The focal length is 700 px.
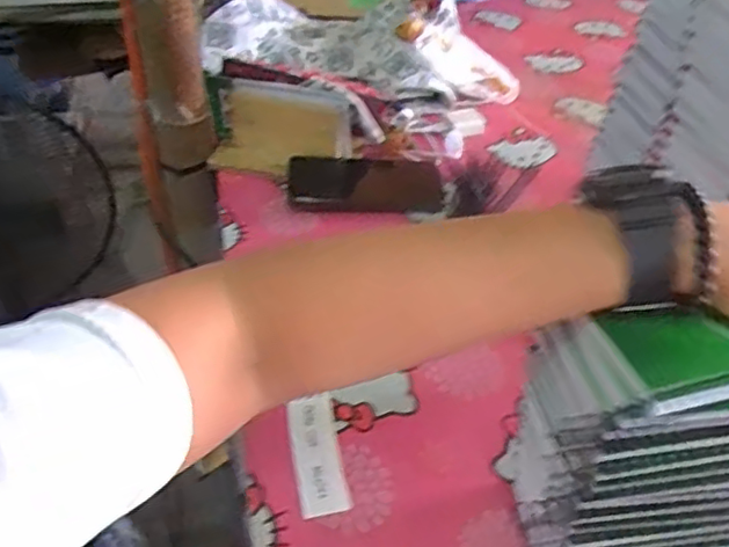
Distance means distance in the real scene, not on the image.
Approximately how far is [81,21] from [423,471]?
1.386 meters

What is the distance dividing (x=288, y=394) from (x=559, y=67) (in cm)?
84.5

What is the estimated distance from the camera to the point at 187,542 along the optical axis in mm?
1413

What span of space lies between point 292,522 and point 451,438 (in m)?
0.130

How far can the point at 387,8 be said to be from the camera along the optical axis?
0.922 metres

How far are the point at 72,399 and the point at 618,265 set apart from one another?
23.3 cm

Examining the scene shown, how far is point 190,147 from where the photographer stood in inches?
29.41

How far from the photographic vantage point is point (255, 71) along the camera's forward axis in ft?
2.503

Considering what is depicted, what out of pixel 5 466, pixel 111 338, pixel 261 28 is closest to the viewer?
pixel 5 466

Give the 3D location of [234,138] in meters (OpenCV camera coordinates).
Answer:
(-0.146, -0.152, 0.783)

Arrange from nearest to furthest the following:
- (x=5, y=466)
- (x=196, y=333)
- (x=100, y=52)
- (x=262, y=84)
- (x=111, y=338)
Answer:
(x=5, y=466)
(x=111, y=338)
(x=196, y=333)
(x=262, y=84)
(x=100, y=52)

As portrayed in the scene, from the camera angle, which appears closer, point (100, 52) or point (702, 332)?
point (702, 332)

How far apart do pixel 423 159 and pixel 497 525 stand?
1.455 feet

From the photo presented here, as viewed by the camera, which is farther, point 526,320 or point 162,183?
point 162,183

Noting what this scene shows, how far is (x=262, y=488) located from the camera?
48.0 centimetres

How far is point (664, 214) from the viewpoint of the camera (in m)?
0.309

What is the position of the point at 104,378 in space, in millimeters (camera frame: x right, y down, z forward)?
(-94, 38, 251)

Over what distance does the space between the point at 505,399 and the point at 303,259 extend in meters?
0.285

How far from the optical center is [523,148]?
0.819 metres

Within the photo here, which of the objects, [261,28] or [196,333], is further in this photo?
[261,28]

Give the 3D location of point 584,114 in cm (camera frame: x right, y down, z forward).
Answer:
(28.4, -20.6, 90.5)

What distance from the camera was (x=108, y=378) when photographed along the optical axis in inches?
9.92

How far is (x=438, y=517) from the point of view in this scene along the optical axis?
0.470m
